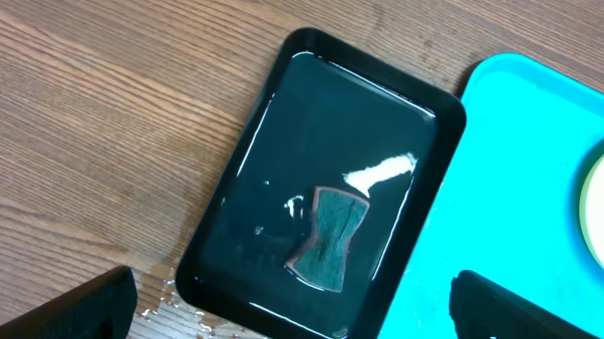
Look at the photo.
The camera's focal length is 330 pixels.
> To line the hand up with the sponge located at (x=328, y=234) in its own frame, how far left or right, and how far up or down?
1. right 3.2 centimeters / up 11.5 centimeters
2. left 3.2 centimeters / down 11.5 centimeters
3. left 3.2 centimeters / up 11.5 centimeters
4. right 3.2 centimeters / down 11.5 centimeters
4.
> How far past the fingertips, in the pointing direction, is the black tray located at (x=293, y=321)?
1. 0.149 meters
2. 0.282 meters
1.
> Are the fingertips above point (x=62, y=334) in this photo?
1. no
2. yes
2.
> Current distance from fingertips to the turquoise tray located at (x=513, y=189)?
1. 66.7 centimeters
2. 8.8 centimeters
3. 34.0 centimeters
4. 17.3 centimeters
3.
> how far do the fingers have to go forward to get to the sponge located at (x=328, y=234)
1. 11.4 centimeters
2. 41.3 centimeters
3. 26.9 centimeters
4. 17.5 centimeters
4.
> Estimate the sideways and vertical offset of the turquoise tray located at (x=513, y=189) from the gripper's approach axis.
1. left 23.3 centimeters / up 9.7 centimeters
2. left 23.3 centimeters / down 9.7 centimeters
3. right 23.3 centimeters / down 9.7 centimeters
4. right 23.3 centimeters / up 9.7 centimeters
3.
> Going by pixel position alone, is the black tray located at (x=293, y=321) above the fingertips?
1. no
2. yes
1.
